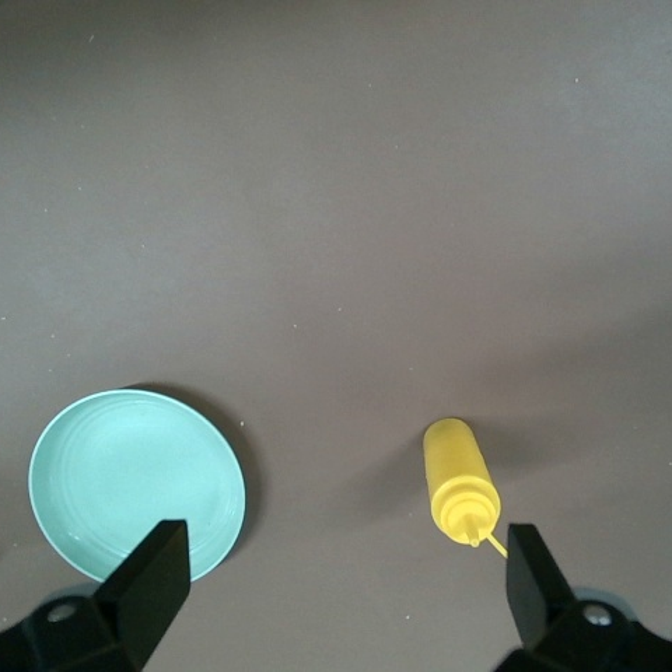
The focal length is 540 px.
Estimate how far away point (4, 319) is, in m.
0.492
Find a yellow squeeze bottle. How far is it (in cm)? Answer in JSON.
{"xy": [464, 497], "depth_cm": 35.9}
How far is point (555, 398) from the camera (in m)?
0.495
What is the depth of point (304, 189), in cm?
46.7
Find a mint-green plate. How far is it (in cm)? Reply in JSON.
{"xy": [128, 461], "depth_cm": 50.7}
